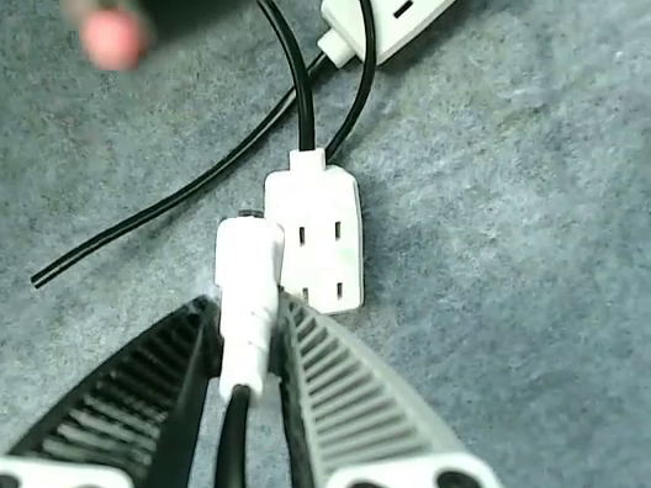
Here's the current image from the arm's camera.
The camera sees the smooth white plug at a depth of 0.126 m.
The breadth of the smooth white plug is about 0.013 m.
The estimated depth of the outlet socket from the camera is 0.186 m.
